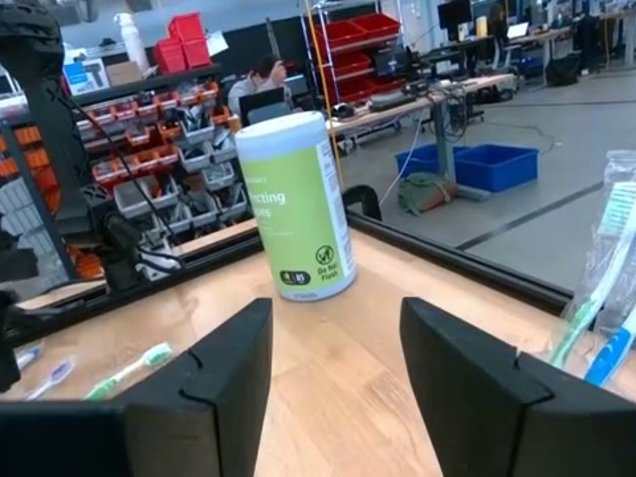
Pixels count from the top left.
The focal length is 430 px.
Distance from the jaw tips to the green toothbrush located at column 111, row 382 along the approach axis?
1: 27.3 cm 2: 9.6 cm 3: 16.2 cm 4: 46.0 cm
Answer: 1
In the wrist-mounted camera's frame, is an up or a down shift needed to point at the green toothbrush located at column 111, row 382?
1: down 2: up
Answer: 1
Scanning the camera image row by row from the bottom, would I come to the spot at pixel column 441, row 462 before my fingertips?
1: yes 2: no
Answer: 1
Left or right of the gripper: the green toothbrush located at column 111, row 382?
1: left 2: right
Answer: 1
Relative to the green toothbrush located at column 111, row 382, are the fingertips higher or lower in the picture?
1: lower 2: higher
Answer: 2
